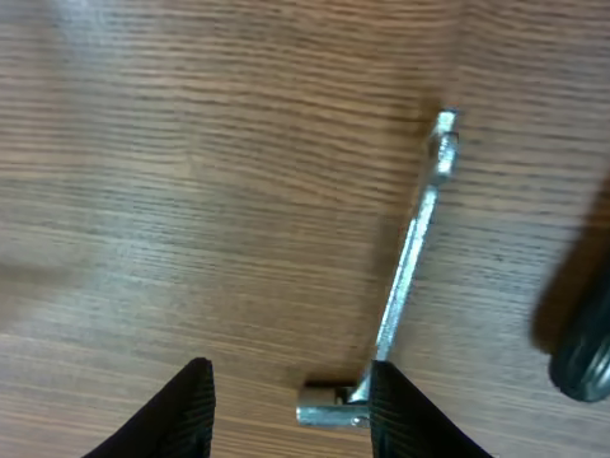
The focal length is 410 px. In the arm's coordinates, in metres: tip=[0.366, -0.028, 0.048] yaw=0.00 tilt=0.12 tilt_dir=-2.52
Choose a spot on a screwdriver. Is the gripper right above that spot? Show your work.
Screwdriver: pixel (599, 351)
Going straight down, the gripper lands at: (309, 245)
Error right in the image ≈ 0.094 m
Error up in the image ≈ -0.020 m
Image right, in the arm's axes = (cos(yaw), sin(yaw)) = (cos(0.00), sin(0.00)) = (1.000, 0.000)
Image up, in the arm's axes = (-sin(yaw), cos(yaw)) = (0.000, 1.000)
Move = error right × image right + error up × image up = 0.094 × (1.000, 0.000) + (-0.020) × (0.000, 1.000) = (0.094, -0.020) m
Target = tip + move = (0.366, -0.028) + (0.094, -0.020) = (0.460, -0.048) m
Distance to move = √(0.094² + (-0.020)²) = 0.096 m
Lined up (within 0.02 m)? 0.096 ≥ 0.02, so no
